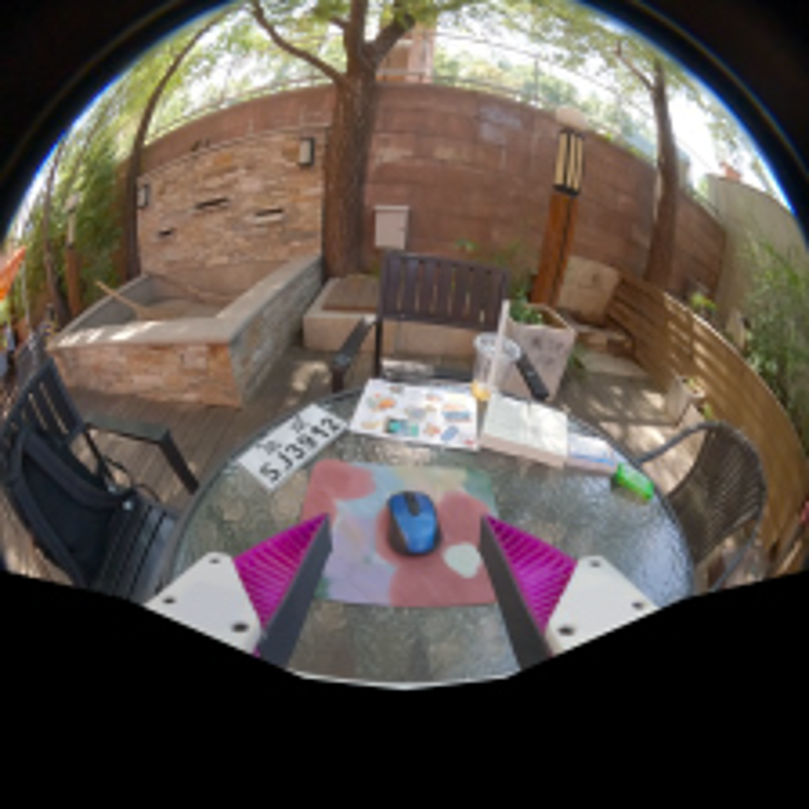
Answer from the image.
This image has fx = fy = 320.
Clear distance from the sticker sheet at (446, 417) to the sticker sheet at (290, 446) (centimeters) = 1.5
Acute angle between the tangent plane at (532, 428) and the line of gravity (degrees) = 88
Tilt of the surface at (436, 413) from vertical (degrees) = 89
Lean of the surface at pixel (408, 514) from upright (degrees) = 75
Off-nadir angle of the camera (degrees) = 52
